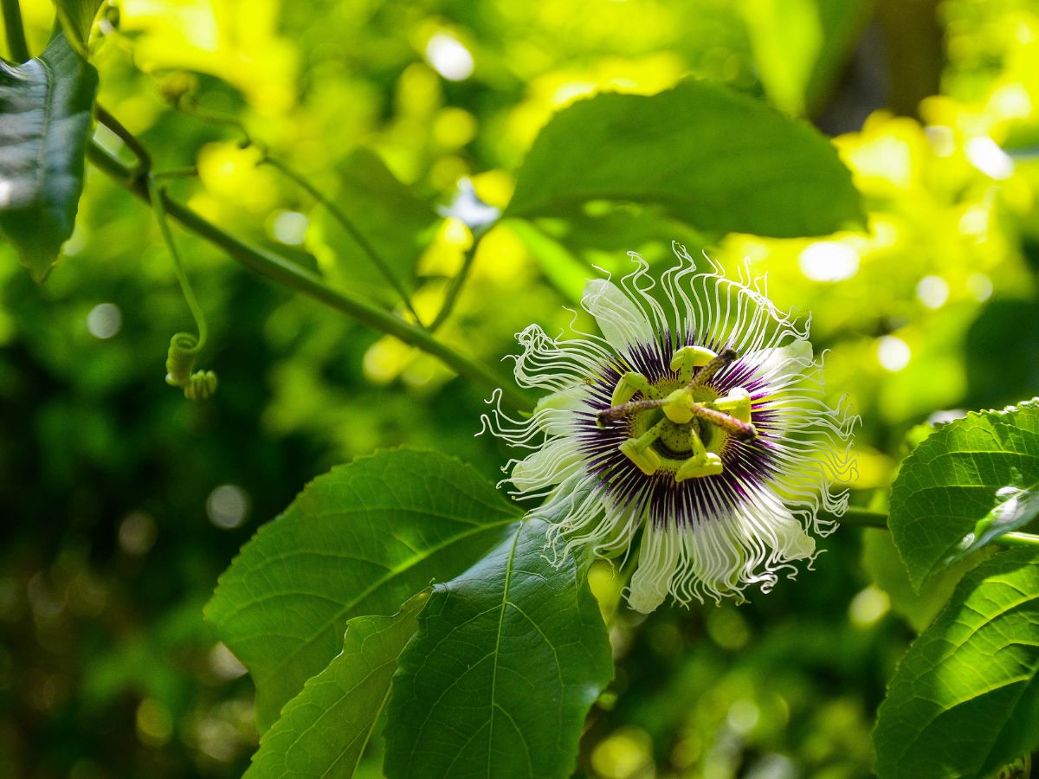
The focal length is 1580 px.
grip width for the flower center (cm):
3
the flower center distance from lens (cm):
27
